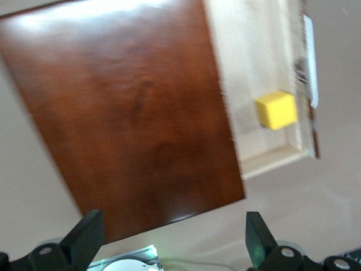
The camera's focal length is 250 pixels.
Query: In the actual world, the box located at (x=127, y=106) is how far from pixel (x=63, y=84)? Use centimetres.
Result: 8.3 cm.
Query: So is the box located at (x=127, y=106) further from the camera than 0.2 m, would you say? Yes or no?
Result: Yes.
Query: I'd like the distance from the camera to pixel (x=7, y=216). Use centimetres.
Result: 58.5 cm.
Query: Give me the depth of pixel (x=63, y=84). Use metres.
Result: 0.310 m.
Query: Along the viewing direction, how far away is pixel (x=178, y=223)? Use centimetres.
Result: 66.6 cm.
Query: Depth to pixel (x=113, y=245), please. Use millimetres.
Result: 658 mm.
